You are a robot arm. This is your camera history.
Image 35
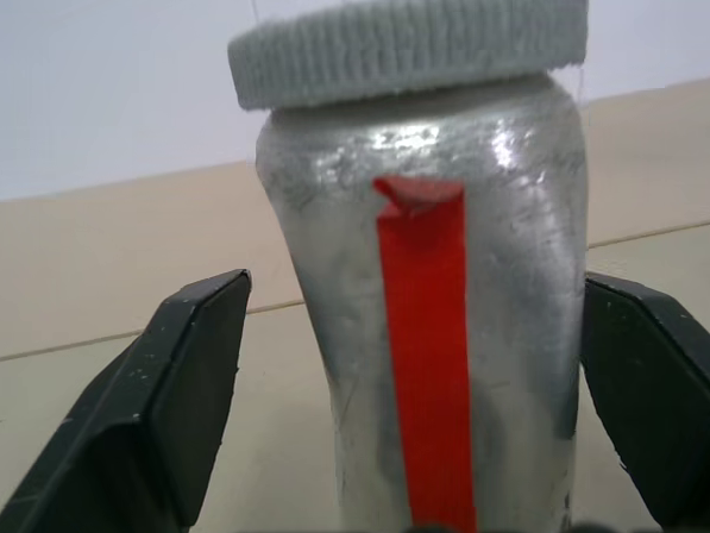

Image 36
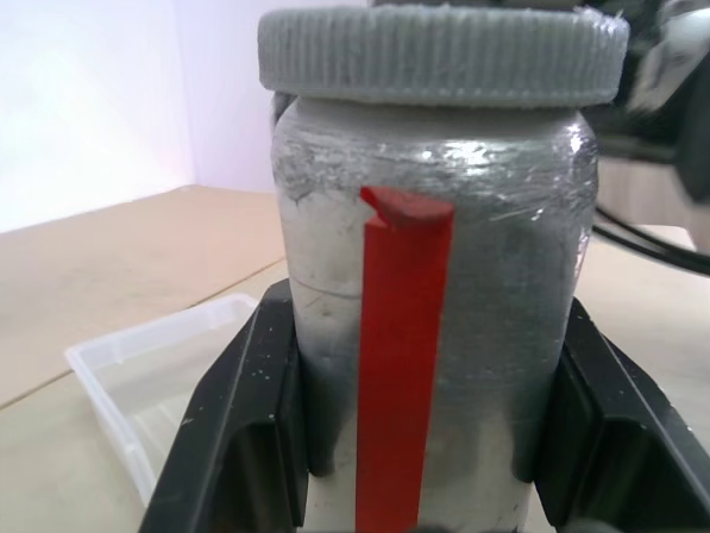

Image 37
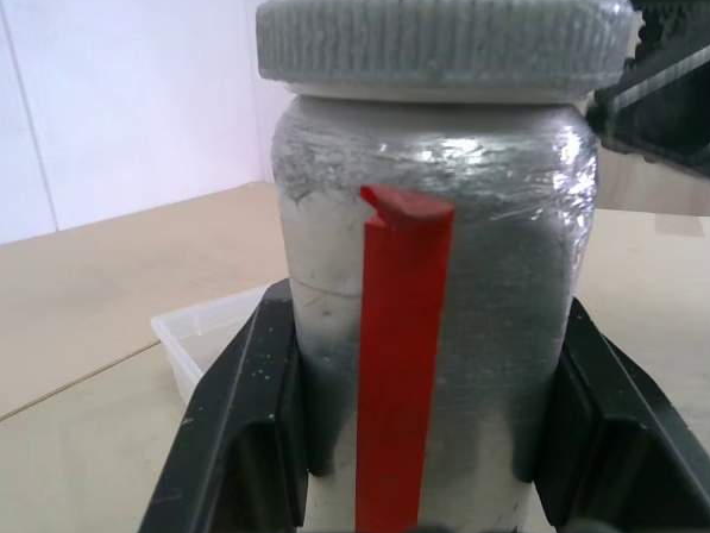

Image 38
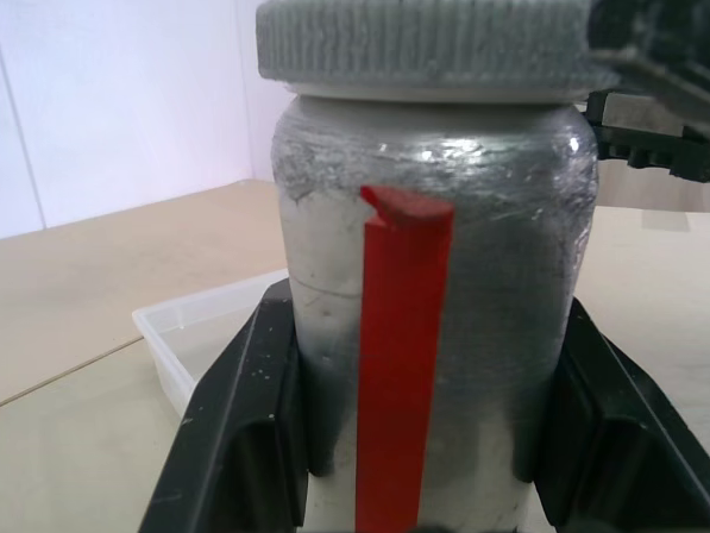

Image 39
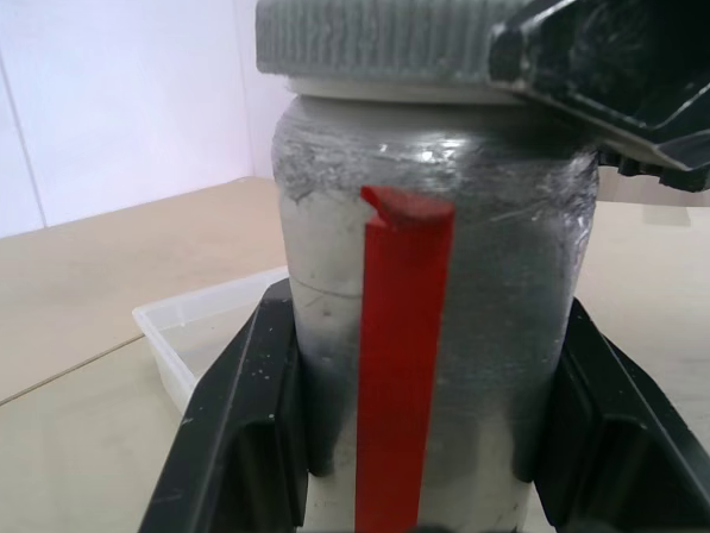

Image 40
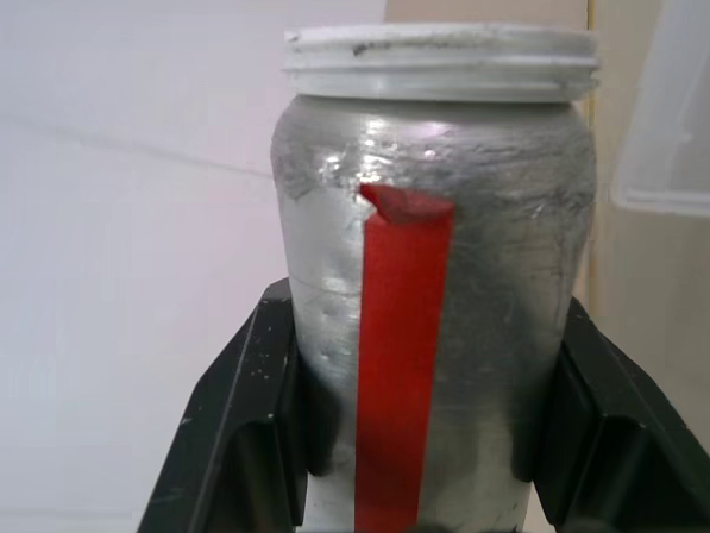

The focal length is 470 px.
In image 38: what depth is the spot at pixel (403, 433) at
63mm from the camera.
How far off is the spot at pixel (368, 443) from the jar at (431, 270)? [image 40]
The distance is about 27mm.
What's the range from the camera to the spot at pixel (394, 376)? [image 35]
Around 64mm.
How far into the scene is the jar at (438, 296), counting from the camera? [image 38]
I'd say 56mm.
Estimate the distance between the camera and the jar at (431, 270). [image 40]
Close to 56mm.
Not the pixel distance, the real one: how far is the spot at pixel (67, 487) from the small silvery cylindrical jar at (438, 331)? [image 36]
They're about 214mm apart.
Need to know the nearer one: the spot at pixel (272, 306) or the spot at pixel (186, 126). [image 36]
The spot at pixel (272, 306) is the nearer one.
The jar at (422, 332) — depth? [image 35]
About 61mm.
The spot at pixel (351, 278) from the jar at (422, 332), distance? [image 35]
~12mm
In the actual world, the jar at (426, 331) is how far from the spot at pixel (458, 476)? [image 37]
The distance is about 25mm.
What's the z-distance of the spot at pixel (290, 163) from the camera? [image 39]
Approximately 60mm.
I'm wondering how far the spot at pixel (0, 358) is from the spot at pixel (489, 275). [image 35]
It comes to 232mm.
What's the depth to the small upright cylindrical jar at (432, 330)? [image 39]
I'd estimate 57mm.
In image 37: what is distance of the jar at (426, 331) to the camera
59mm or so.
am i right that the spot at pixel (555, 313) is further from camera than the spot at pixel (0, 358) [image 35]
no
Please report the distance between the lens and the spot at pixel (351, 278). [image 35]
Looks like 63mm.
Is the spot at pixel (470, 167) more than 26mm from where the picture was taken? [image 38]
yes
